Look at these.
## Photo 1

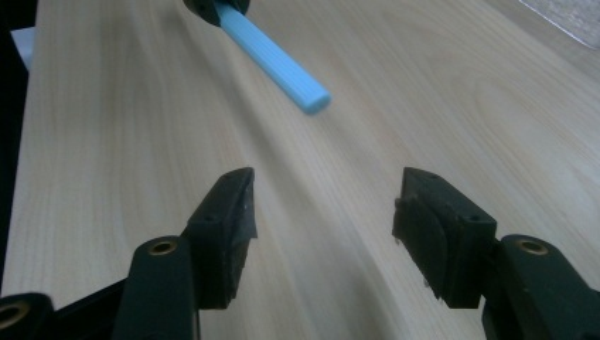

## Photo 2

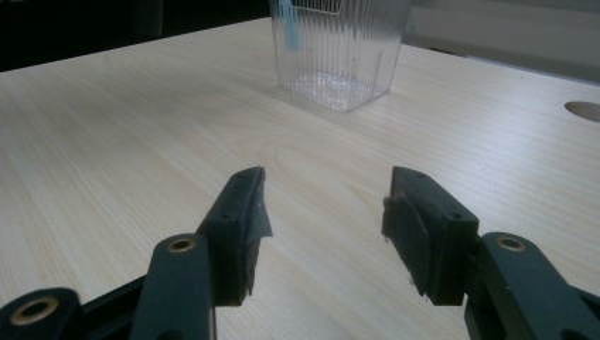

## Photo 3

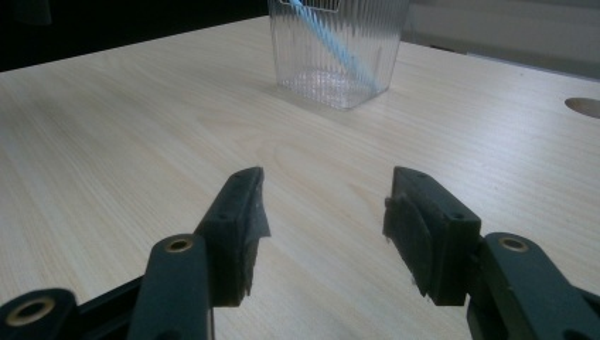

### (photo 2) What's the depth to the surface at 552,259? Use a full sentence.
The camera sees the surface at 552,259 at a depth of 0.162 m.

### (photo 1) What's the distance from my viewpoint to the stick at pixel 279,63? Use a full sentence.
The stick at pixel 279,63 sits 0.127 m from the camera.

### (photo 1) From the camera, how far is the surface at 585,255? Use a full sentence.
Seen from the camera, the surface at 585,255 lies at a depth of 0.128 m.

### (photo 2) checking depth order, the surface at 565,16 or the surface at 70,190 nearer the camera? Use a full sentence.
Comparing the surface at 565,16 and the surface at 70,190, the smaller distance from the camera belongs to the surface at 70,190.

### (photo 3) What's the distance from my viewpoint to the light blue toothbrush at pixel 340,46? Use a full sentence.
The light blue toothbrush at pixel 340,46 sits 0.258 m from the camera.

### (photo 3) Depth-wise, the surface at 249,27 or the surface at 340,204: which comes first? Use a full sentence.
Between the surface at 249,27 and the surface at 340,204, the lens is nearest to the surface at 340,204.

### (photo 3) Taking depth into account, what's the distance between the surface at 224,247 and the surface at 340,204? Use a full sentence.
From the surface at 224,247 to the surface at 340,204 it is 0.130 m.

